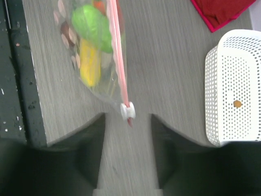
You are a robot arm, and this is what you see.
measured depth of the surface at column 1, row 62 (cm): 37
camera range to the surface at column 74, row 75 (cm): 40
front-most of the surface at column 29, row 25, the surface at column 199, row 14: surface at column 29, row 25
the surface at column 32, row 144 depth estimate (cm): 38
